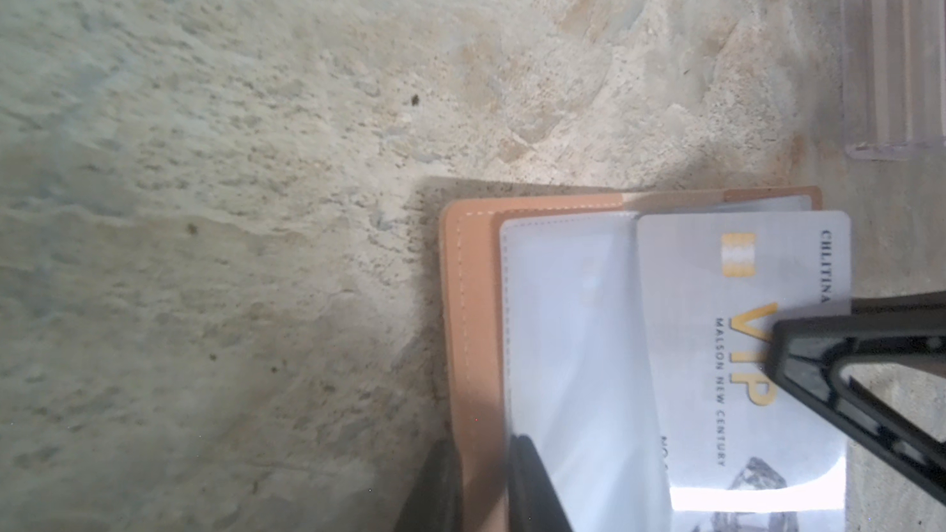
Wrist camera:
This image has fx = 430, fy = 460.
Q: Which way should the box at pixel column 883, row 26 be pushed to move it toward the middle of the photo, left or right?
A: Left.
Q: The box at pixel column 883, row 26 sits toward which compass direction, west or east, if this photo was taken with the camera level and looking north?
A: East.
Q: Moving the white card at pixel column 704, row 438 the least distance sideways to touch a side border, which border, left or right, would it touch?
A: Right.
